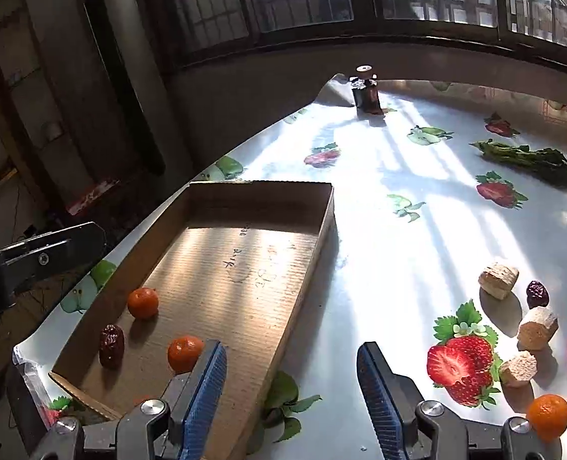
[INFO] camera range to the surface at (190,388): 7.9 cm
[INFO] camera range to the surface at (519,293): 21.8 cm
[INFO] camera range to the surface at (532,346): 17.2 cm
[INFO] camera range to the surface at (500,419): 14.6 cm
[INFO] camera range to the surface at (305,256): 31.0 cm
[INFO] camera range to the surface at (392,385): 8.0 cm
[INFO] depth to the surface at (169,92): 192.1 cm
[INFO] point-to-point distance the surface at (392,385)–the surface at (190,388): 6.0 cm
